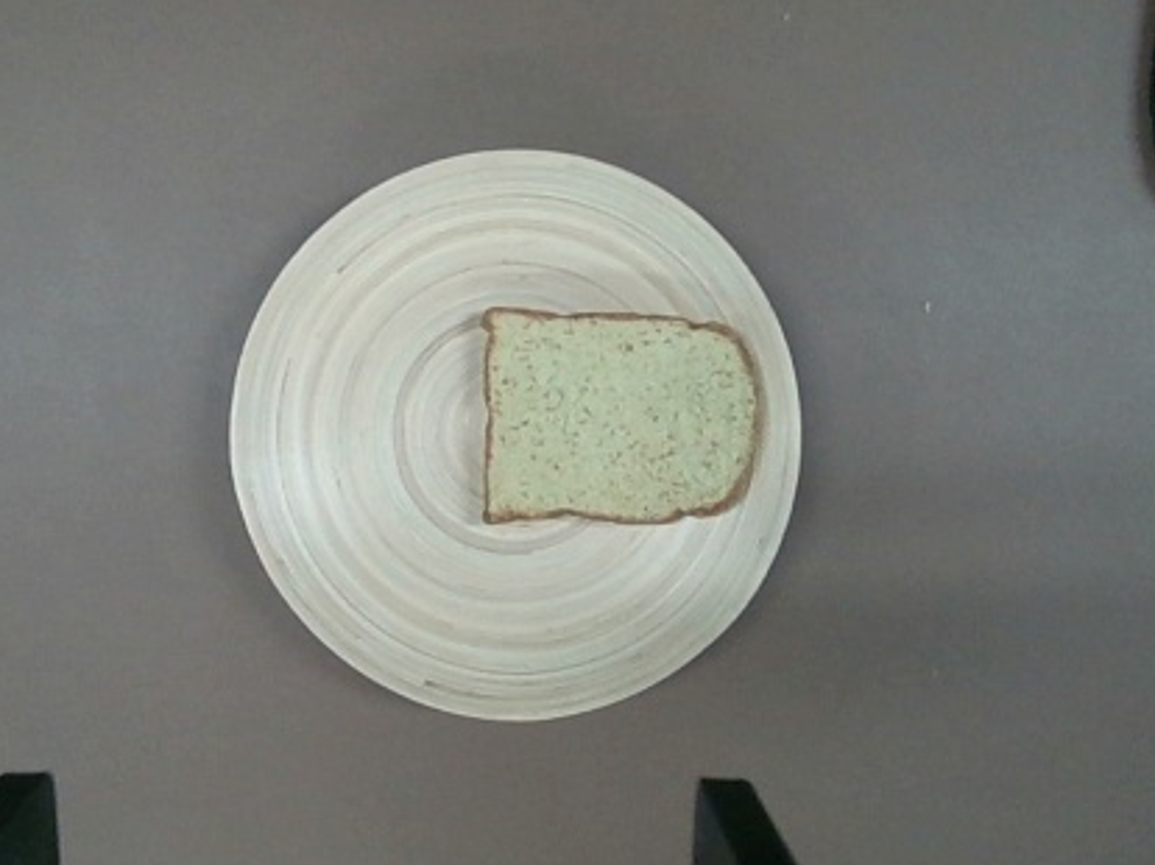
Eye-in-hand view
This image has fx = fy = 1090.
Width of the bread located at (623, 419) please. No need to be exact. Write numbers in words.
six inches
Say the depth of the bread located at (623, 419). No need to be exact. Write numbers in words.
twenty-three inches
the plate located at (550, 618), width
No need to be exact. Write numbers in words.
twelve inches
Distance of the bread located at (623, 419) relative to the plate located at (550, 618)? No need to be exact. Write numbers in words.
five inches
